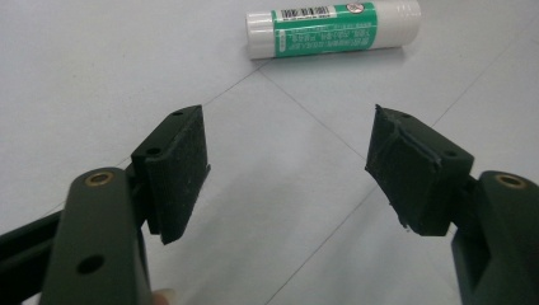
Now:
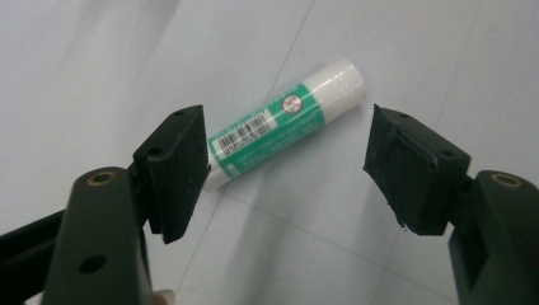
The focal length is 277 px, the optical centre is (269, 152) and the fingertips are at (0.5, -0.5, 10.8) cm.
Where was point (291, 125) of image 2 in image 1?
[348, 21]
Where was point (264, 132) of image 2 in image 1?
[322, 17]
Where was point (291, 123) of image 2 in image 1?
[348, 20]
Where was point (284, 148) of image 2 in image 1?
[330, 47]
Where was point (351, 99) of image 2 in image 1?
[403, 31]
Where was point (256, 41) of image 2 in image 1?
out of view
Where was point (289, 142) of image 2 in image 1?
[337, 42]
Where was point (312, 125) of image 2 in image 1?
[363, 34]
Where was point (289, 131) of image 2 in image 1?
[343, 26]
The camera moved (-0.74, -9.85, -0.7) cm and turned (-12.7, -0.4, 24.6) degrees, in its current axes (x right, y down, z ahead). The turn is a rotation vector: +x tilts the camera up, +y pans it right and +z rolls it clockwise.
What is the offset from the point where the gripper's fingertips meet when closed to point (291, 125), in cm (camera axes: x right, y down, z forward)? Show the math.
Match in image 1: (348, 21)
Lens distortion: small
Without the rotation = (348, 21) rotated by (12.7, 0.4, -24.6) degrees = (277, -90)
Parallax in y = -90 − 125 = -215 px
Pixels from centre = -90 − 152 = -242 px
Depth = (focal length × move down − pixels from centre × move ahead) ÷ parallax = (277 × (-9.85) − (-242) × (-0.7)) ÷ (-215) = (-2728.45 − 169.4) ÷ (-215) = -2897.85 ÷ (-215) = 13.5 cm
Right of the camera = (x − centre x) × depth ÷ focal length = (291 − 269) × 13.5 ÷ 277 = 1.1 cm
Down from the camera = (y − centre y) × depth ÷ focal length = (125 − 152) × 13.5 ÷ 277 = -1.3 cm
Offset = (right, down, depth) − fingertips = (1.1, -1.3, 13.5) − (0.5, -0.5, 10.8) = (0.6, -0.8, 2.7) cm
Between the fingers? no
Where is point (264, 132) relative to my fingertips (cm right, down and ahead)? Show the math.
Match in image 1: (322, 17)
Lens distortion: small
Without the rotation = (322, 17) rotated by (12.7, 0.4, -24.6) degrees = (247, -81)
Parallax in y = -81 − 132 = -213 px
Pixels from centre = -81 − 152 = -233 px
Depth = (focal length × move down − pixels from centre × move ahead) ÷ parallax = (277 × (-9.85) − (-233) × (-0.7)) ÷ (-213) = (-2728.45 − 163.1) ÷ (-213) = -2891.55 ÷ (-213) = 13.6 cm
Right of the camera = (x − centre x) × depth ÷ focal length = (264 − 269) × 13.6 ÷ 277 = -0.2 cm
Down from the camera = (y − centre y) × depth ÷ focal length = (132 − 152) × 13.6 ÷ 277 = -1.0 cm
Offset = (right, down, depth) − fingertips = (-0.2, -1.0, 13.6) − (0.5, -0.5, 10.8) = (-0.7, -0.5, 2.8) cm
Between the fingers? no
